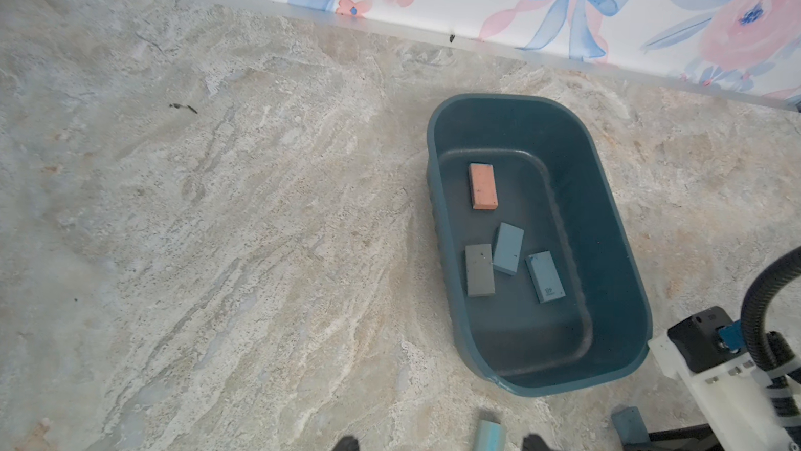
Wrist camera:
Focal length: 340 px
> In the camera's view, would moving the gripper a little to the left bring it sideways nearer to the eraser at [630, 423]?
no
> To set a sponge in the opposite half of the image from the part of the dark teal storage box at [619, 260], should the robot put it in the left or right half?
left
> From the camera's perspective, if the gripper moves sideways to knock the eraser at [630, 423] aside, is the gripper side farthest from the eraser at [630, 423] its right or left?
left
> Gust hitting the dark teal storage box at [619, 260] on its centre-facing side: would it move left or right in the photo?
right
